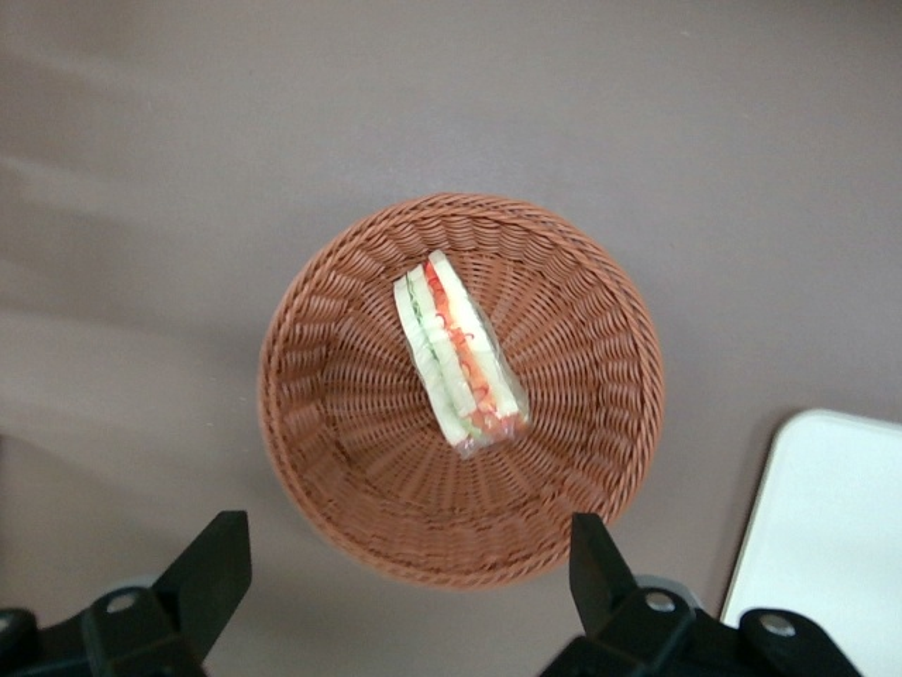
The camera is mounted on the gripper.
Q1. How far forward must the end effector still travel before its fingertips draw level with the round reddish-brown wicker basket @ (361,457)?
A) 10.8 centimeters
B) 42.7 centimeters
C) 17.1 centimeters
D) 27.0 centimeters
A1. D

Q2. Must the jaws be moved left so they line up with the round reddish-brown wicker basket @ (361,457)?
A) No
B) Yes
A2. B

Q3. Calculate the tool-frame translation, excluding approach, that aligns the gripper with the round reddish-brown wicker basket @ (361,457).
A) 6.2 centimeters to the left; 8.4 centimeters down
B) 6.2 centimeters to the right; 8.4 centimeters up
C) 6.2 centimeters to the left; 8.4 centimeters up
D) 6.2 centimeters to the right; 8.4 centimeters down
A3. A

